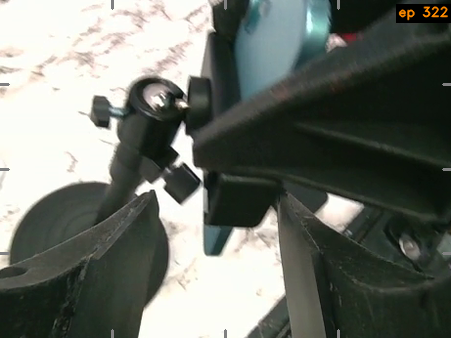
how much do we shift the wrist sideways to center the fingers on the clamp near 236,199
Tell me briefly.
Close to 7 millimetres to the right.

